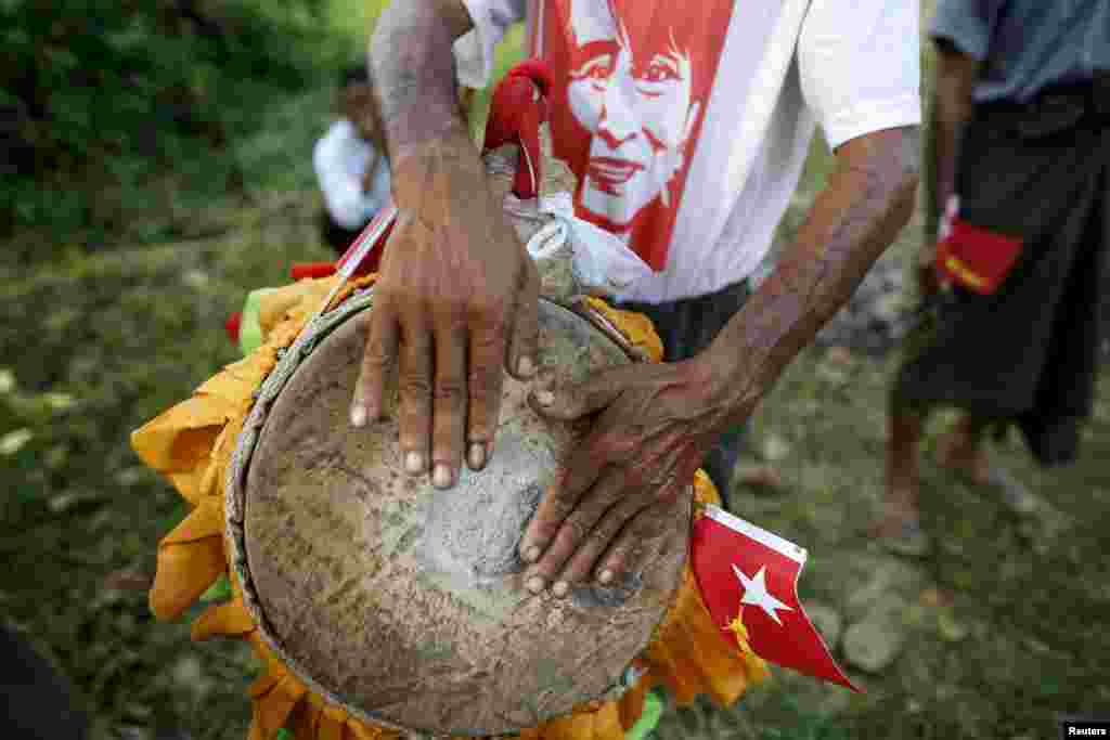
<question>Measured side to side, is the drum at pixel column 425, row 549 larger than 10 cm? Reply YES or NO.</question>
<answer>YES</answer>
